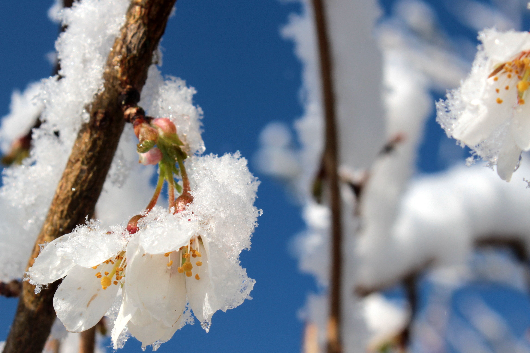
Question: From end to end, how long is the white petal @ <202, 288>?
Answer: 1.5 centimeters or so.

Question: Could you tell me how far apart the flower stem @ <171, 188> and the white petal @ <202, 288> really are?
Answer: 1.7 centimeters or so.

